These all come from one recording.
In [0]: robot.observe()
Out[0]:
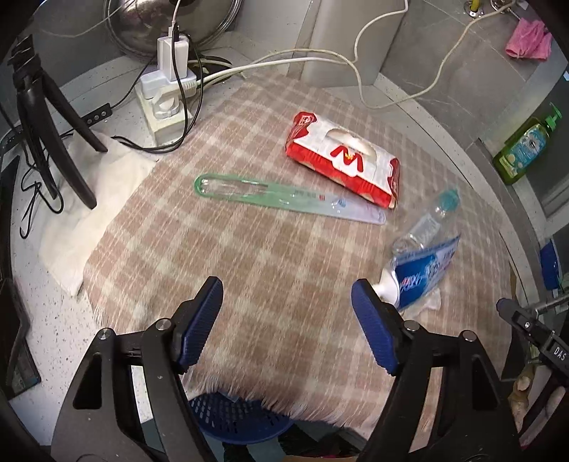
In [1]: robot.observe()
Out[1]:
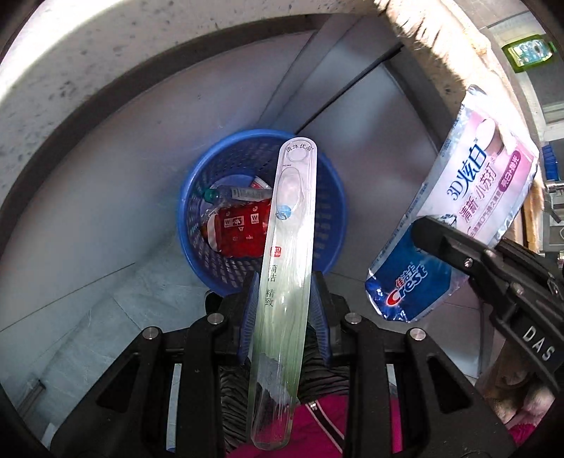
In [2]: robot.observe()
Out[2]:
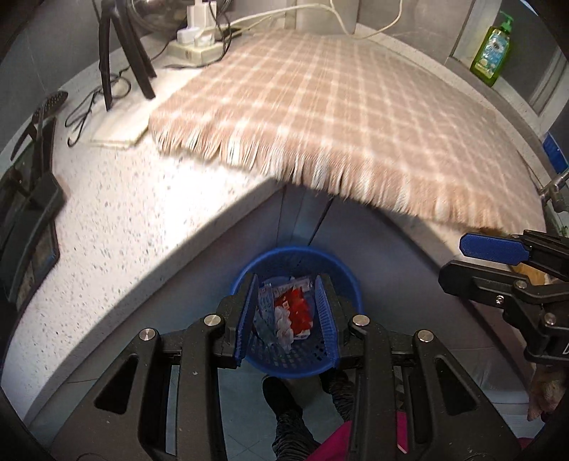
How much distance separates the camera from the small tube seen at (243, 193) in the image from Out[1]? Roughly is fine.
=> 478 millimeters
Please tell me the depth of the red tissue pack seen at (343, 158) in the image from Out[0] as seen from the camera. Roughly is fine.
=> 239 millimeters
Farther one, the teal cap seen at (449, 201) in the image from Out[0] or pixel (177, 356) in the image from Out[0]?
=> The teal cap seen at (449, 201) in the image from Out[0]
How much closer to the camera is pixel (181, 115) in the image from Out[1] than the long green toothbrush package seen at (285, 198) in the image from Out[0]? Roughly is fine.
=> 94 millimeters
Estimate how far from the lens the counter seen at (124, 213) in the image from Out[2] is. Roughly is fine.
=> 150 millimeters
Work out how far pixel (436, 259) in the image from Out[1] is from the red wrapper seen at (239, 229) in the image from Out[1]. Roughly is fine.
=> 353 millimeters
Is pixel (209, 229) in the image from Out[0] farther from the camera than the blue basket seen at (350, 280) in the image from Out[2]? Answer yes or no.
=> No
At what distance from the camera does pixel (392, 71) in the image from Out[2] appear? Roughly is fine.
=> 324 millimeters
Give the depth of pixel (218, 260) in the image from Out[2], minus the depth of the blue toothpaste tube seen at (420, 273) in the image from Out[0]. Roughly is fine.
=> 84 millimeters
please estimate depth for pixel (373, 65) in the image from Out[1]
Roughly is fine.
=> 157 millimeters
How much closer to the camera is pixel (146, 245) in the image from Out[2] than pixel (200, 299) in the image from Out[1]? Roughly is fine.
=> 629 millimeters
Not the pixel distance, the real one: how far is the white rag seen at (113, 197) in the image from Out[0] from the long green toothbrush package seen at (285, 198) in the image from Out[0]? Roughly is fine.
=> 191 millimeters
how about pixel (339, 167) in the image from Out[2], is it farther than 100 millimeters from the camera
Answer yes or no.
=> Yes
